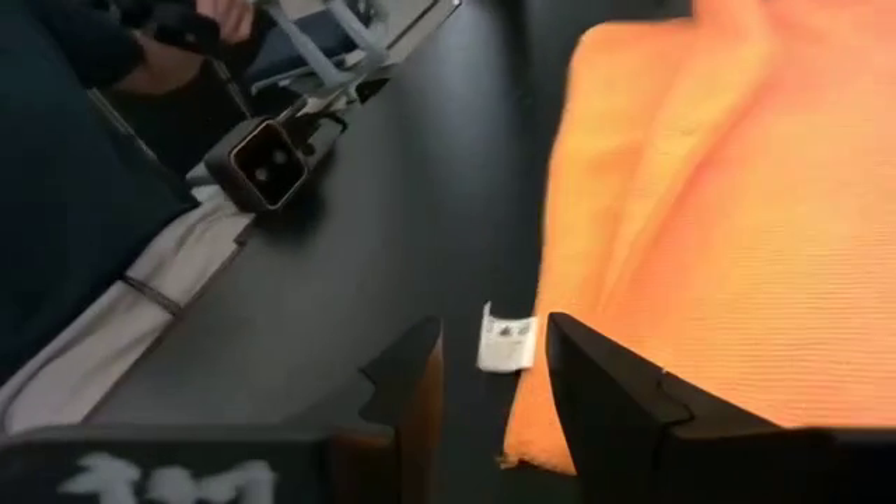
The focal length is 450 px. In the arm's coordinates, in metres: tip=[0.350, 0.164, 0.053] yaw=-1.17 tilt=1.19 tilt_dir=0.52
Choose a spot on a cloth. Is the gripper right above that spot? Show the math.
Cloth: at (53, 391)
Where the gripper would land: (536, 434)
Offset right in the picture ≈ -0.248 m
Offset up in the picture ≈ 0.057 m
Picture right, in the arm's axes = (cos(yaw), sin(yaw)) = (cos(-1.17), sin(-1.17)) = (0.390, -0.921)
Picture up, in the arm's axes = (-sin(yaw), cos(yaw)) = (0.921, 0.390)
Move = offset right * picture right + offset up * picture up = -0.248 * (0.390, -0.921) + 0.057 * (0.921, 0.390) = (-0.044, 0.251) m
Target = tip + move = (0.350, 0.164) + (-0.044, 0.251) = (0.306, 0.415) m
Length of the move = sqrt((-0.044)^2 + 0.251^2) = 0.255 m
Lined up (within 0.02 m)? 0.255 >= 0.02, so no
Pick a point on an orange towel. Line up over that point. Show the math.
Orange towel: at (720, 254)
Where the gripper would land: (536, 434)
Offset right in the picture ≈ 0.080 m
Offset up in the picture ≈ 0.058 m
Picture right, in the arm's axes = (cos(yaw), sin(yaw)) = (cos(-1.17), sin(-1.17)) = (0.390, -0.921)
Picture up, in the arm's axes = (-sin(yaw), cos(yaw)) = (0.921, 0.390)
Move = offset right * picture right + offset up * picture up = 0.080 * (0.390, -0.921) + 0.058 * (0.921, 0.390) = (0.085, -0.051) m
Target = tip + move = (0.350, 0.164) + (0.085, -0.051) = (0.435, 0.113) m
Length of the move = sqrt(0.085^2 + (-0.051)^2) = 0.099 m
Lined up before the move (within 0.02 m)? 0.099 >= 0.02, so no
